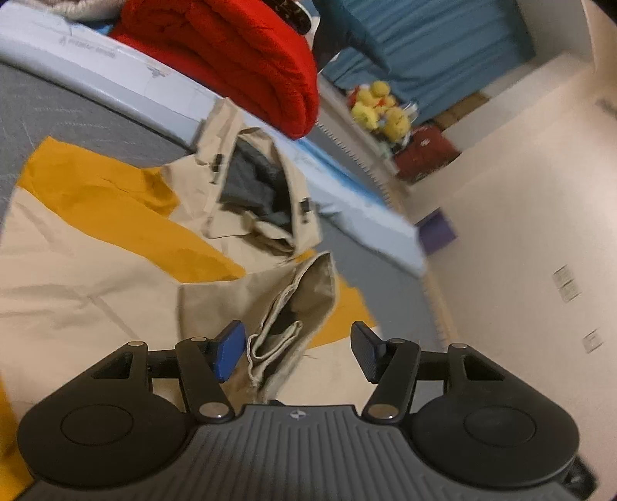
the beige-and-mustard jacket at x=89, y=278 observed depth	19.9cm
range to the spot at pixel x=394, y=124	134.8cm
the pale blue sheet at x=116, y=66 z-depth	34.6cm
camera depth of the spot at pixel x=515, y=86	126.0cm
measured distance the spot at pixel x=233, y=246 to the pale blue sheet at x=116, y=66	40.3cm
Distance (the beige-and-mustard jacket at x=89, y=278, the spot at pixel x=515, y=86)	226.3cm
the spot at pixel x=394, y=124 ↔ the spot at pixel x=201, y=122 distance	119.0cm
